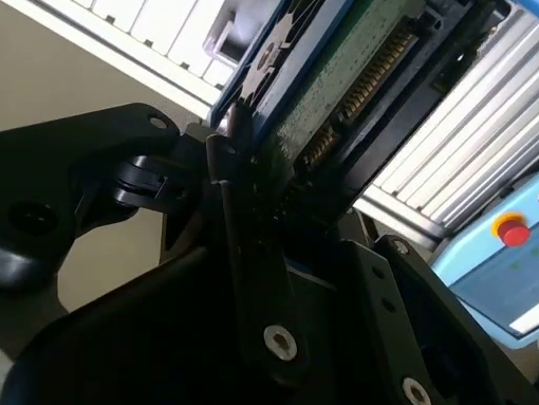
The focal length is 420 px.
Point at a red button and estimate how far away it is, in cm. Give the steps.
Location: (514, 233)
Edges: (503, 223), (523, 243)
Apparent size = sqrt((523 - 503)**2 + (243 - 223)**2) = 28 px
Actual size ~ 2.9 cm
Depth = focal length * actual size / apparent size = 420 * 2.9 / 28 = 43.5 cm
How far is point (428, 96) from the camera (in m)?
0.098
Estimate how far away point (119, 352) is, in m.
0.061
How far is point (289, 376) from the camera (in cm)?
6.2
